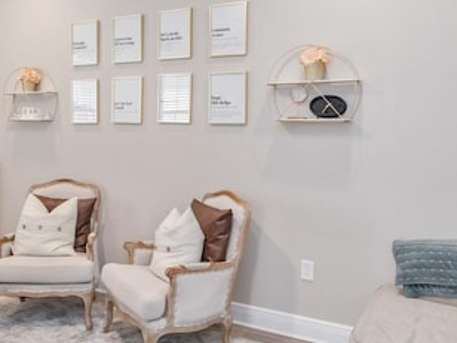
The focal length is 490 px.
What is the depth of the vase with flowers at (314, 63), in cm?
296.5
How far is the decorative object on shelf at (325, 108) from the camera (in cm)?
296.7
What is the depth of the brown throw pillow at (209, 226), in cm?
305.7
